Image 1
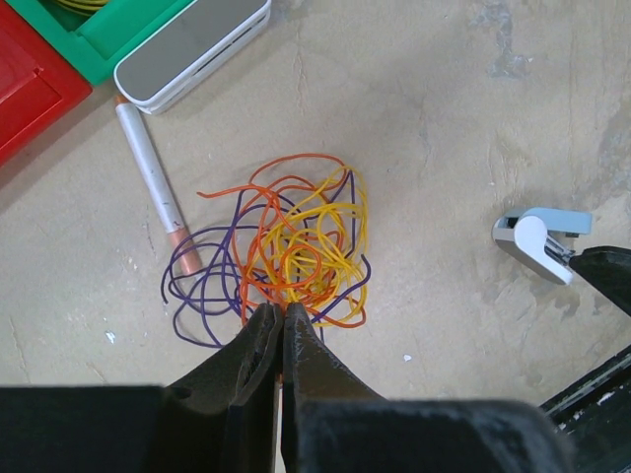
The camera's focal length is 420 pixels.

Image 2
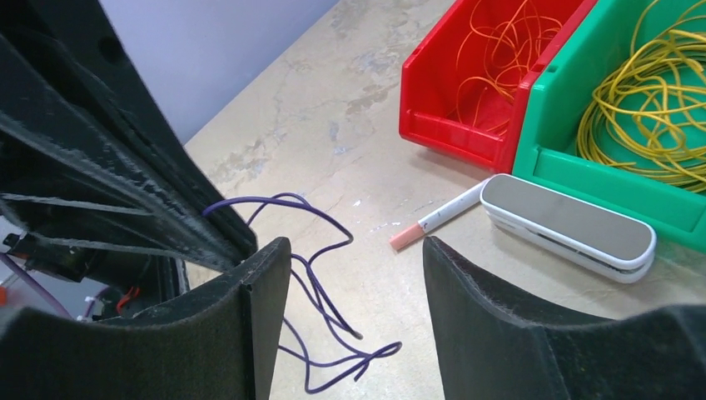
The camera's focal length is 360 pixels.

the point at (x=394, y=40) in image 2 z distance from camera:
19.2 in
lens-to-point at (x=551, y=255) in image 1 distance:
12.1 in
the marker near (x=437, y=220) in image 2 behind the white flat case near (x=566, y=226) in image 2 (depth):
3.3 in
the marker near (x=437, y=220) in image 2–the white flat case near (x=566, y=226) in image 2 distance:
4.1 in
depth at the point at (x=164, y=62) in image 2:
24.3 in
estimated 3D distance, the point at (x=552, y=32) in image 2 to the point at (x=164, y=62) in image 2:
23.4 in
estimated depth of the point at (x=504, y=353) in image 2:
2.6 in
